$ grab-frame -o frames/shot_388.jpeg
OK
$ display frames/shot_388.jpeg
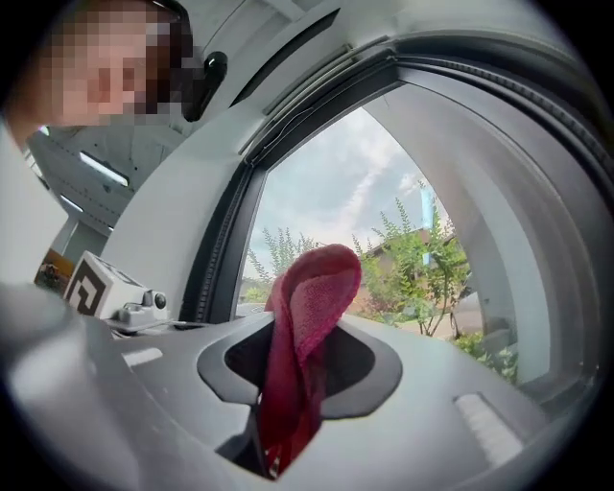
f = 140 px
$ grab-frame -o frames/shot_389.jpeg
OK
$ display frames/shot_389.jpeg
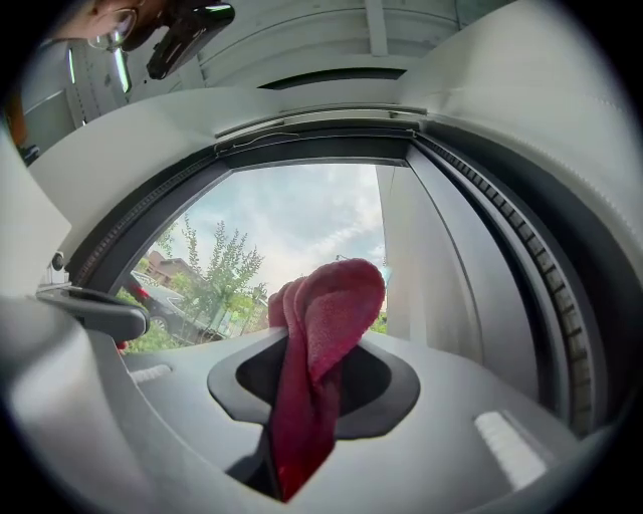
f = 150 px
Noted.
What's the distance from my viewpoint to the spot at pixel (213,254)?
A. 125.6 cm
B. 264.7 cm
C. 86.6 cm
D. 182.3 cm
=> B
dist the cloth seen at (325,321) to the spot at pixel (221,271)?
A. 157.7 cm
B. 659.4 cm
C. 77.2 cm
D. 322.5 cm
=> D
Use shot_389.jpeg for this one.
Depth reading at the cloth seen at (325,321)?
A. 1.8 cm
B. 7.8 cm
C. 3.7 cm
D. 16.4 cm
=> B
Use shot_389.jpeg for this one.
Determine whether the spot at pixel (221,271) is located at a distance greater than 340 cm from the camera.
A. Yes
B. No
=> B
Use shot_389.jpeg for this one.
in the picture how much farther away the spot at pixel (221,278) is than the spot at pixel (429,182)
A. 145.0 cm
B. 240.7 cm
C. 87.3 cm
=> B
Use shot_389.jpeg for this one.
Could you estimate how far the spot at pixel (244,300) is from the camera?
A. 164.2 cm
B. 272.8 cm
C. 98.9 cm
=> B
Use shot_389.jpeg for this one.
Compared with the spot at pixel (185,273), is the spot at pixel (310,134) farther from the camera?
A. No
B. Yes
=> A
